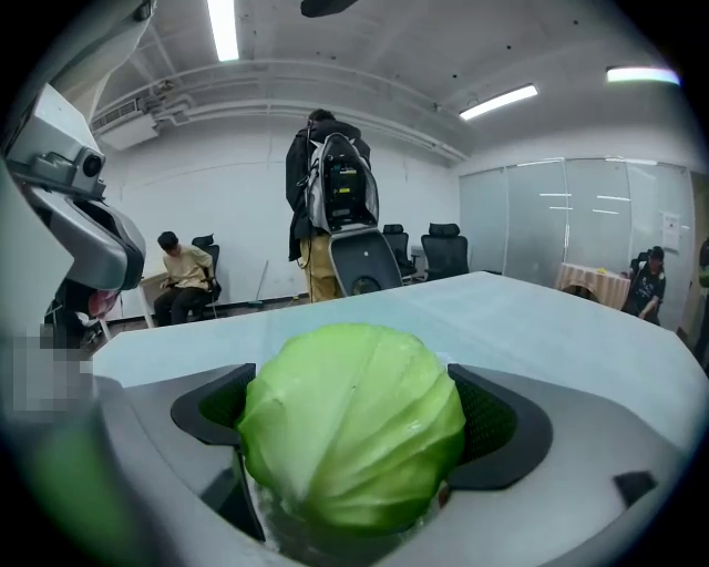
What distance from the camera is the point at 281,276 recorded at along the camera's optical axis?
7.762ft

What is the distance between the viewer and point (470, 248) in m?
3.097

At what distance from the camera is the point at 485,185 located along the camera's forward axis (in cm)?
248.9

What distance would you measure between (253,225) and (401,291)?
2386 mm

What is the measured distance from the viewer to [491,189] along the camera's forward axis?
95.11 inches

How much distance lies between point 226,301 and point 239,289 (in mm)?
288

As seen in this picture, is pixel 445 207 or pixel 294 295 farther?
pixel 445 207

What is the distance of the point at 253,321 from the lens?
292 mm

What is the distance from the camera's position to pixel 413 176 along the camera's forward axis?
2764mm

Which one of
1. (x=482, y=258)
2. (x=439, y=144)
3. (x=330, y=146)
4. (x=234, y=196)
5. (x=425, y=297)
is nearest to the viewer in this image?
(x=425, y=297)

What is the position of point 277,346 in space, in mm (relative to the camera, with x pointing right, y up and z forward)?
(-115, -90, 228)

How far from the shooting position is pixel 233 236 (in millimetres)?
1974

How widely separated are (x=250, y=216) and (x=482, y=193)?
13.486 ft

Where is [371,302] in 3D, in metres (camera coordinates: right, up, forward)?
(0.037, -0.039, 0.371)

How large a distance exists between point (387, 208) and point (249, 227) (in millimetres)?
2195

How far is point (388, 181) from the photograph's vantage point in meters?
2.624

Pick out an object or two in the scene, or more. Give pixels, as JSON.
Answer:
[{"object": "cabbage", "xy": [351, 425]}]

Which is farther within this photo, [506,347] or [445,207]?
[445,207]
